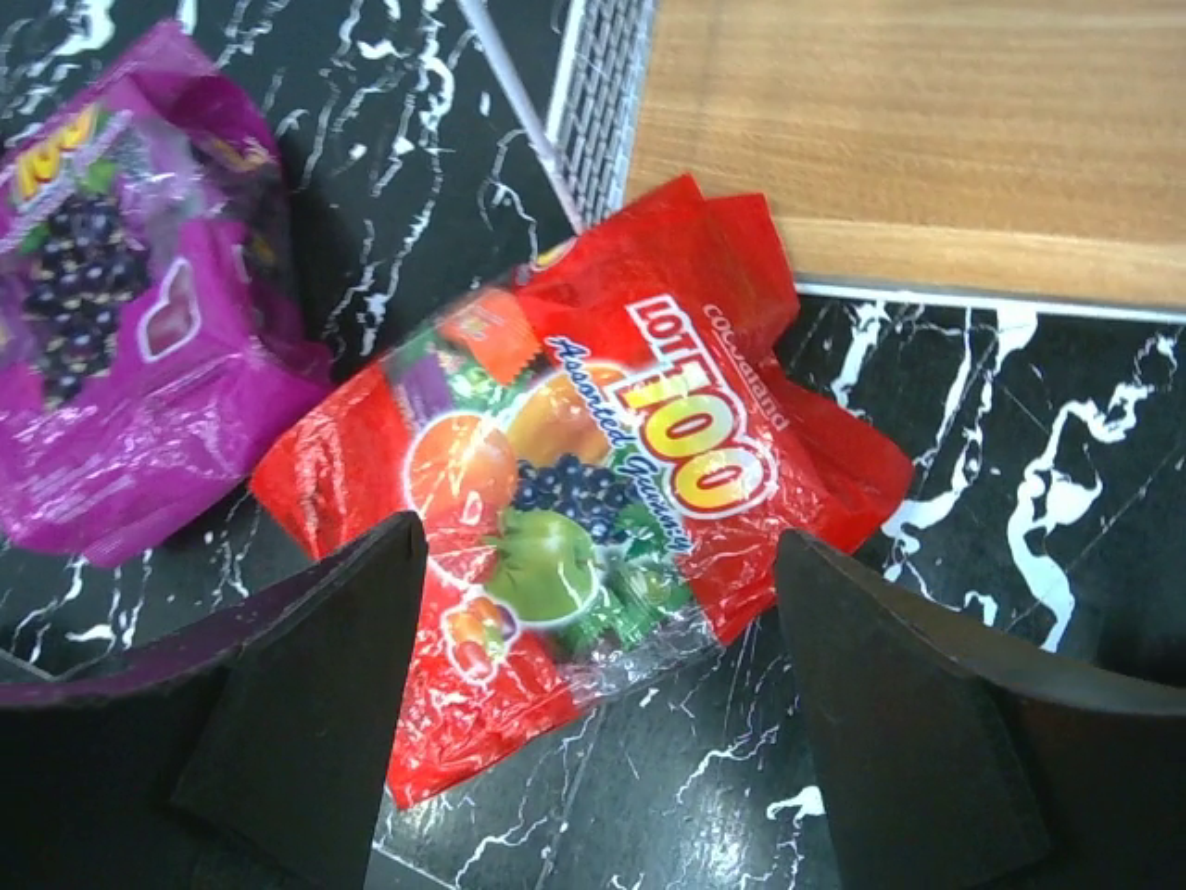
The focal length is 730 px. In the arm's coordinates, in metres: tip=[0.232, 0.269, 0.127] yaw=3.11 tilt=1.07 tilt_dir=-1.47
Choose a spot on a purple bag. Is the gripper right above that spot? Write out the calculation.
Purple bag: pixel (130, 334)
Going straight down, the gripper lands at: (652, 559)
Gap right in the image ~ -0.182 m
Gap up in the image ~ 0.081 m
Image right, in the arm's axes = (cos(yaw), sin(yaw)) = (cos(3.11), sin(3.11)) = (-1.000, 0.032)
Image up, in the arm's axes = (-sin(yaw), cos(yaw)) = (-0.032, -1.000)
Move = gap right * image right + gap up * image up = -0.182 * (-1.000, 0.032) + 0.081 * (-0.032, -1.000) = (0.179, -0.087) m
New position = tip + move = (0.232, 0.269) + (0.179, -0.087) = (0.411, 0.182) m
Length of the move = sqrt(0.179**2 + (-0.087)**2) = 0.199 m
Lined up (within 0.02 m)? 0.199 >= 0.02, so no
